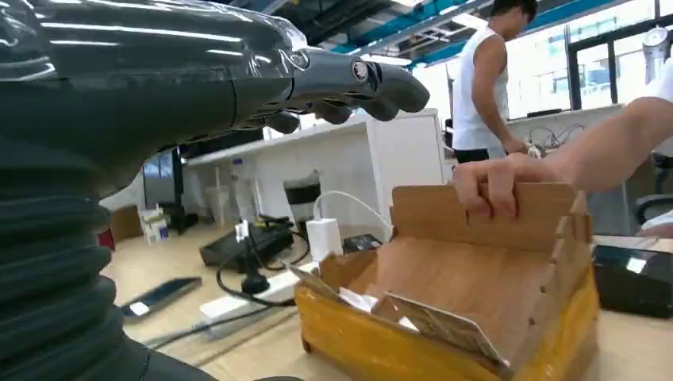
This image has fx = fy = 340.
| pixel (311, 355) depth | 32.5 centimeters |
